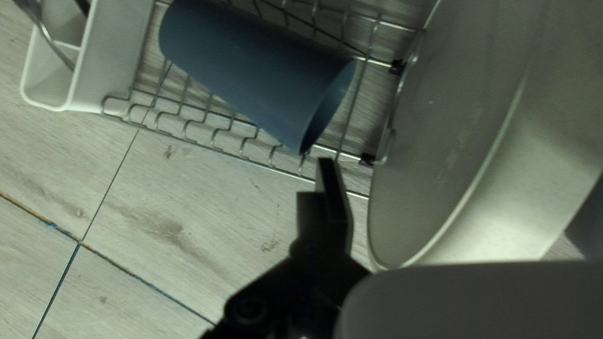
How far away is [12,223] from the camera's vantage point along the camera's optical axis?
0.430 m

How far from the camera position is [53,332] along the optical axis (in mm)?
430

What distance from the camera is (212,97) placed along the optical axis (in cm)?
39.2

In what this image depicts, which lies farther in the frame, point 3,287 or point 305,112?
point 3,287

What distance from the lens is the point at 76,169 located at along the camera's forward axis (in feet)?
1.382

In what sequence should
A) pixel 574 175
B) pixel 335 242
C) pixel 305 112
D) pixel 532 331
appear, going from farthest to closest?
pixel 305 112, pixel 574 175, pixel 335 242, pixel 532 331

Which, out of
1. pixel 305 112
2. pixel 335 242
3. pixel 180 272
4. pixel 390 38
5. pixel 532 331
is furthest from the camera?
pixel 180 272

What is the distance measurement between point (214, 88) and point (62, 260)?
0.872ft

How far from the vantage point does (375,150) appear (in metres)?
0.389

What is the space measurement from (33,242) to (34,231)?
0.012 meters

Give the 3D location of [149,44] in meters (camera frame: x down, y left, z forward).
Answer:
(-0.128, 0.155, 0.410)

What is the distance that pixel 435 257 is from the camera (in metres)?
0.168

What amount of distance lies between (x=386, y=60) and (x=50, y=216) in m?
0.384

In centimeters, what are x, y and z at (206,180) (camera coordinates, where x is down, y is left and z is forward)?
(1.1, 9.7, 40.8)

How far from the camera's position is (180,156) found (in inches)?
16.14

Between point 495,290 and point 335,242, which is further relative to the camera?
point 335,242

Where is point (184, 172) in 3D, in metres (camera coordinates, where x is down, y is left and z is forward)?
(0.003, 0.120, 0.410)

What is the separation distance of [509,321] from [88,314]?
0.459 meters

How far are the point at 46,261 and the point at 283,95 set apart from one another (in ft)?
1.090

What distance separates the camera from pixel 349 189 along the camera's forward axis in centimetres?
38.6

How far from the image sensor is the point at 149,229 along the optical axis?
0.416m

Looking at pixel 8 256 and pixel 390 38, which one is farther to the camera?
pixel 8 256
